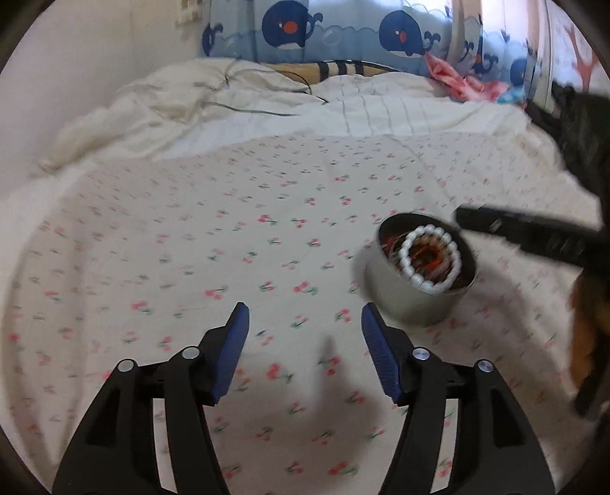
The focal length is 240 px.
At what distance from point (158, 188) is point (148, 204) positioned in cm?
5.5

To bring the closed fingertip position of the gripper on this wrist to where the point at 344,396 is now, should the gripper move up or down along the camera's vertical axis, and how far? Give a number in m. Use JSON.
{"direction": "down", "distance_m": 0.067}

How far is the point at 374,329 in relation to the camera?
9.9 centimetres

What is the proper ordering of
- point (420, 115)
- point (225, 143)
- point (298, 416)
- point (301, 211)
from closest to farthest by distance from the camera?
1. point (298, 416)
2. point (301, 211)
3. point (225, 143)
4. point (420, 115)

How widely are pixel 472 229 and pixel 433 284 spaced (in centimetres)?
5.6

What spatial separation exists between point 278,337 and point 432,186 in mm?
290

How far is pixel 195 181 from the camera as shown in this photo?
1.110 ft

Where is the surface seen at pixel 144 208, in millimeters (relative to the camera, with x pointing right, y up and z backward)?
(-242, 61, -295)

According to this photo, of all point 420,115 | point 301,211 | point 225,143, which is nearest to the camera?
point 301,211

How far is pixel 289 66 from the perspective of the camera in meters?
0.68

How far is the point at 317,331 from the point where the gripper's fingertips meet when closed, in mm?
50

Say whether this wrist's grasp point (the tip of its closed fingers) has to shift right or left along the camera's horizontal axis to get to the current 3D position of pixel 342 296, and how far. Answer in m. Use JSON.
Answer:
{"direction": "right", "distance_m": 0.033}

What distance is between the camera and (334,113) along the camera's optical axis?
0.47 meters

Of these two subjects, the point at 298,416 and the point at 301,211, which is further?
the point at 301,211

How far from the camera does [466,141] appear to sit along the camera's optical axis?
0.40 meters

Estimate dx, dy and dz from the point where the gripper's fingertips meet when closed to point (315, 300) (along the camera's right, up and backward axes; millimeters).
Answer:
(10, -8, -60)

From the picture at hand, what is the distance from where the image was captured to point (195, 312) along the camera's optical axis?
18.2 centimetres

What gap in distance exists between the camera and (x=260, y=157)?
37.0 centimetres

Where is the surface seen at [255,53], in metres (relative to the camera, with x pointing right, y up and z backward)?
(-0.186, 0.760, -0.665)

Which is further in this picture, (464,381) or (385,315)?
(385,315)

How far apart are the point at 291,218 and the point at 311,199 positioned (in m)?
0.04

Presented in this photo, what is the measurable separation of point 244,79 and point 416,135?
1.939ft

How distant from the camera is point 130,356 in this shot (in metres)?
0.15

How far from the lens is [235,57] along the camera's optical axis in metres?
0.66

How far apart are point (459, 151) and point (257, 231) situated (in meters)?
0.41

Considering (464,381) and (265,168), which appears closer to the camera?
(464,381)

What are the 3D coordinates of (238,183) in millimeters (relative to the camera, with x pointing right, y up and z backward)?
(-91, 92, -314)
